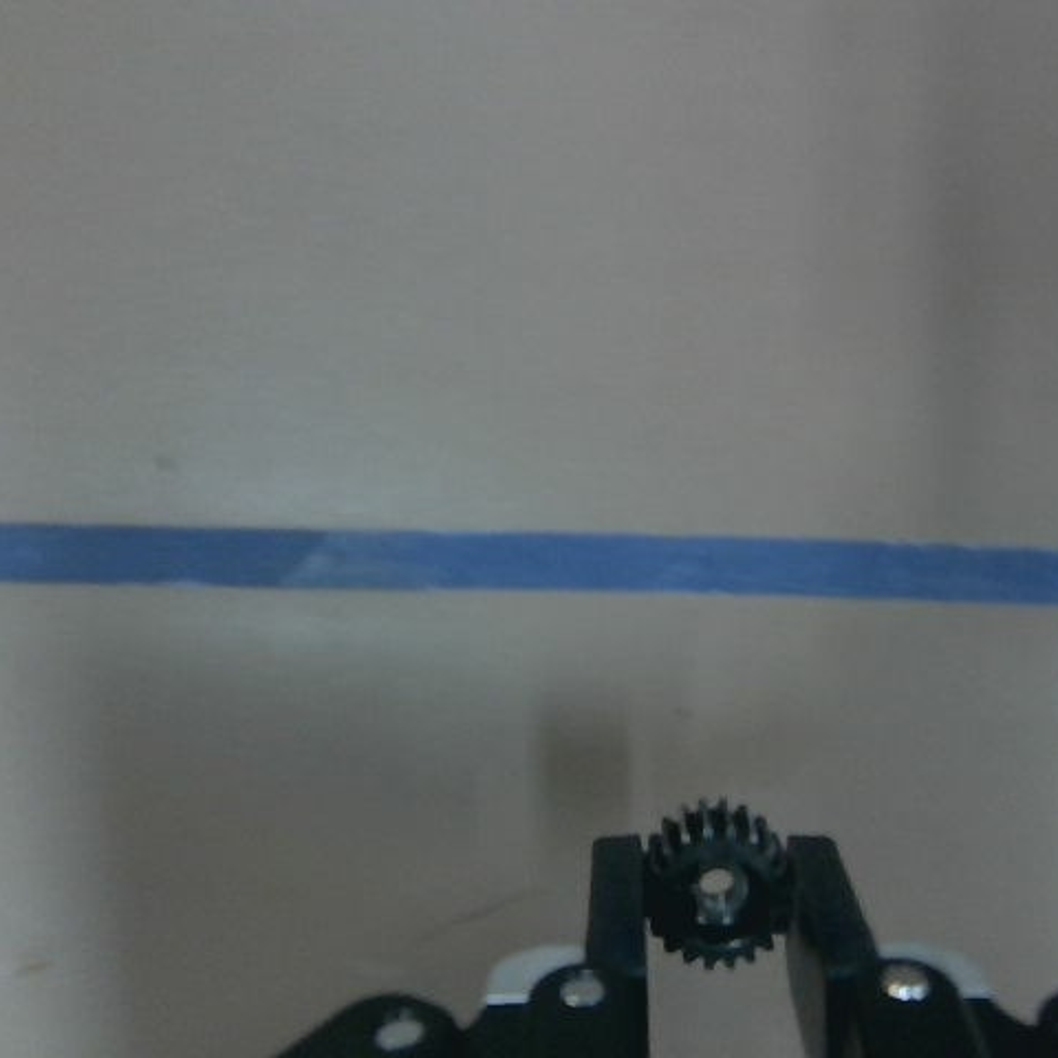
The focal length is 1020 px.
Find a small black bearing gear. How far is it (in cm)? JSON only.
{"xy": [719, 865], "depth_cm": 14.9}
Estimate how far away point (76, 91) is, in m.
0.176
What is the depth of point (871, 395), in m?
0.185
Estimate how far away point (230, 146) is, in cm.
17.8
